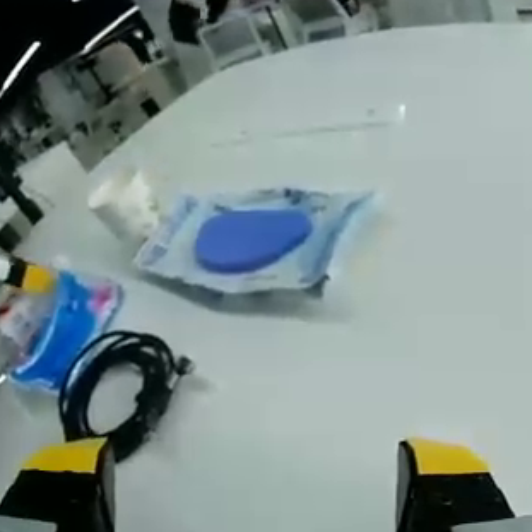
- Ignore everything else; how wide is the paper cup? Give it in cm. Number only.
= 5.4
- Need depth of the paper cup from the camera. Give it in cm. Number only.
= 32.7
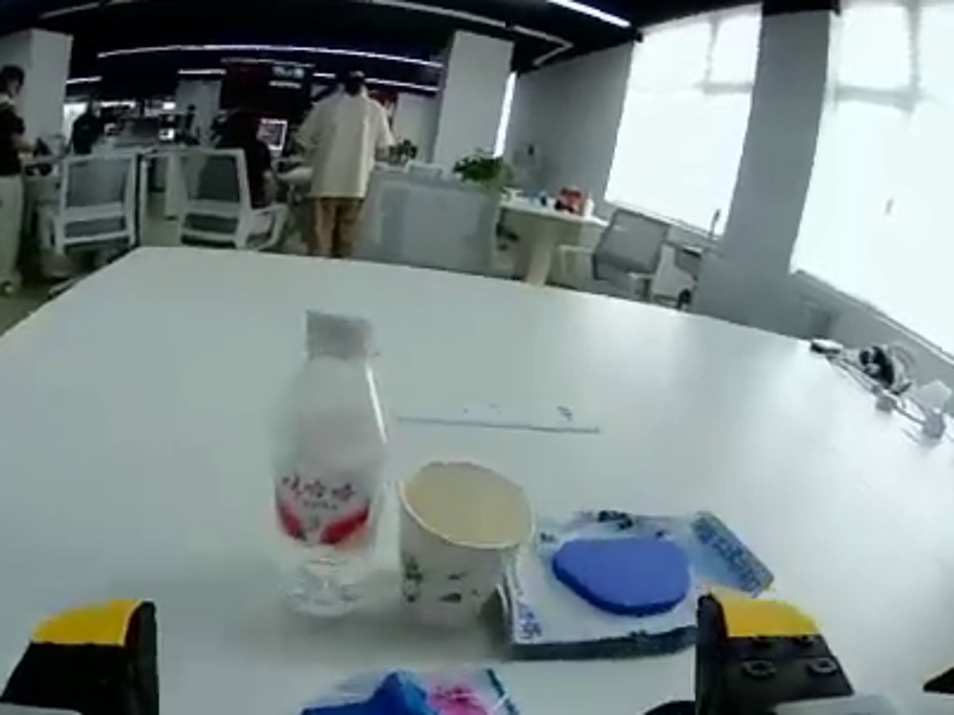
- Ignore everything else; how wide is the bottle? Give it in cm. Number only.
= 4.9
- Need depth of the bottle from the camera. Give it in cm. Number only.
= 21.2
